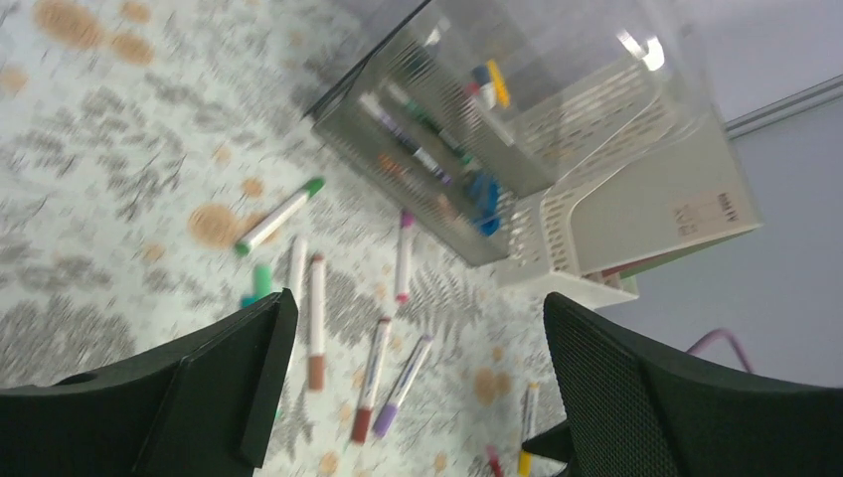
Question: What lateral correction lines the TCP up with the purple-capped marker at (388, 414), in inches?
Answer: Left by 1.3 inches.

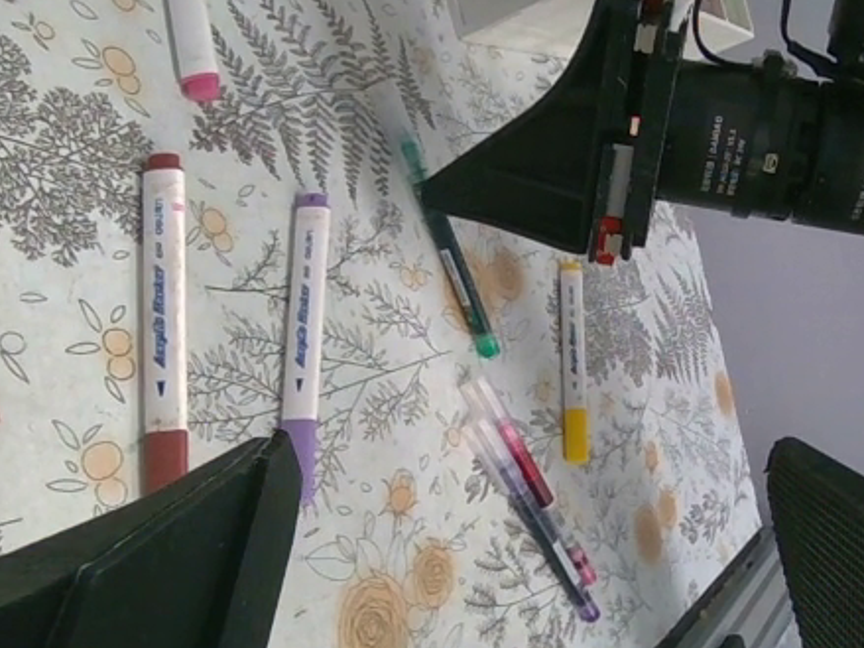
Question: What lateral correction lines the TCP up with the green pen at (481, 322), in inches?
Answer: Left by 1.1 inches.

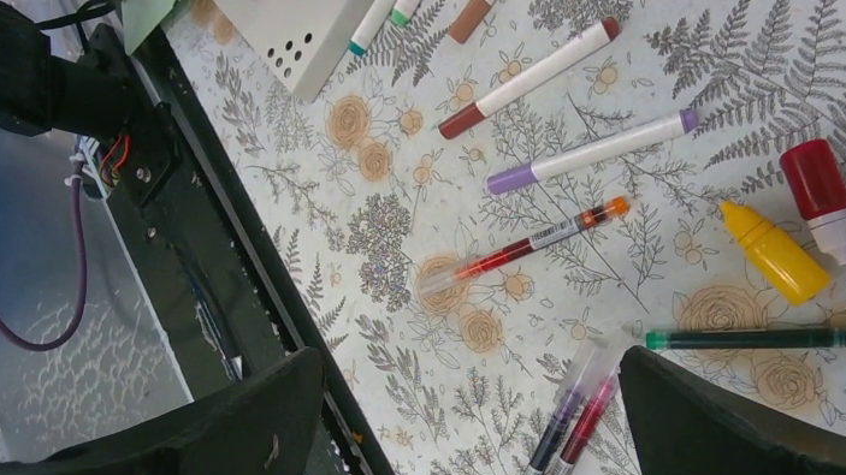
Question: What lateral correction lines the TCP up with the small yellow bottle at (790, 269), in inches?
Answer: Right by 5.9 inches.

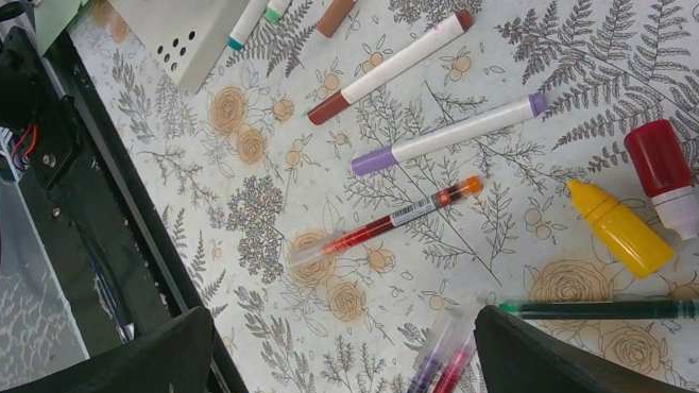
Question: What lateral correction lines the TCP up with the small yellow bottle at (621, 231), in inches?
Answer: Right by 5.4 inches.

